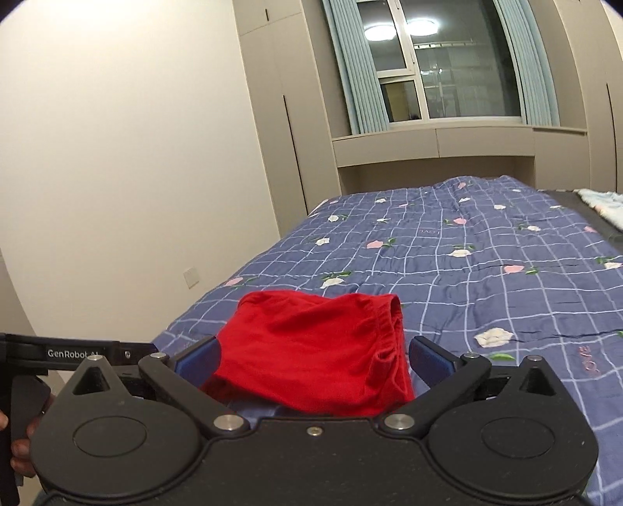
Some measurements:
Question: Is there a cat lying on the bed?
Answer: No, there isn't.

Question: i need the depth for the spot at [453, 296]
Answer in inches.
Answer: 17.4

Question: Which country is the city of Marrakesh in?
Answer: Marrakesh is in Morocco.

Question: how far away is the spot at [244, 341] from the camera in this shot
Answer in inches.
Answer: 13.4

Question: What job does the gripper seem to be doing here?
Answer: Folding or handling cloth on a bed.

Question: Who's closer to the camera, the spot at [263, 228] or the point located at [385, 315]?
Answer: point located at [385, 315]

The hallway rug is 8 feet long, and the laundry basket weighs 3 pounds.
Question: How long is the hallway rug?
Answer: The hallway rug is 8 feet long.

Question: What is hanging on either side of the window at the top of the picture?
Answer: Light blue curtains are hanging there.

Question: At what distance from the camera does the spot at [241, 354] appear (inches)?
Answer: 12.0

